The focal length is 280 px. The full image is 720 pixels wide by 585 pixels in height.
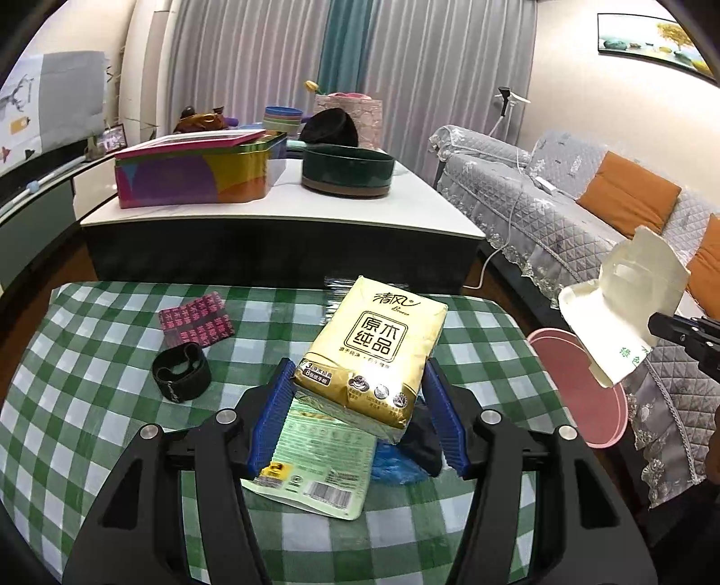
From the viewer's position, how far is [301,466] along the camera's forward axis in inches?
6.81

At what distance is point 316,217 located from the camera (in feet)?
0.982

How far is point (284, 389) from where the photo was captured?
9.9 centimetres

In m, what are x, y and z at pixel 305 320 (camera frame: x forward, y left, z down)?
(0.307, 0.061, 0.030)

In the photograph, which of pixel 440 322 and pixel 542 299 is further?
pixel 542 299

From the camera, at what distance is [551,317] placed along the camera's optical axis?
74.2 centimetres

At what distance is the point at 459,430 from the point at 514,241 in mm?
1046

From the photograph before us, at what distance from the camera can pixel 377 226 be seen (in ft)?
1.021

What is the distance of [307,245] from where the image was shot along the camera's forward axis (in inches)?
12.40

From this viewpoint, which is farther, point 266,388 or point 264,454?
point 266,388

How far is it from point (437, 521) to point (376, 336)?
6.38 inches

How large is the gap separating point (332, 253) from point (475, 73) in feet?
7.666

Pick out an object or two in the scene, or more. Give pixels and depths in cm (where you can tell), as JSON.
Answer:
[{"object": "red patterned packet", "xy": [197, 319], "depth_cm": 25.4}, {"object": "green wrapper", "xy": [314, 463], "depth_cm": 17.7}, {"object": "white low table", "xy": [279, 211], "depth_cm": 30.1}, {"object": "yellow tissue pack", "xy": [373, 346], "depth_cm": 11.6}, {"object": "black band", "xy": [179, 378]}, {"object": "black scrap", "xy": [423, 432], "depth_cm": 19.1}]

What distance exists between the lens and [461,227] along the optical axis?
1.134ft

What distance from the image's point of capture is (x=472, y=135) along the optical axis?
1.437 metres

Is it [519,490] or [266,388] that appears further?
[266,388]

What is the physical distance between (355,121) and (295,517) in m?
0.868

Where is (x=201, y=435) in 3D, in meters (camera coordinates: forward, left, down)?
(0.062, 0.045, 0.040)
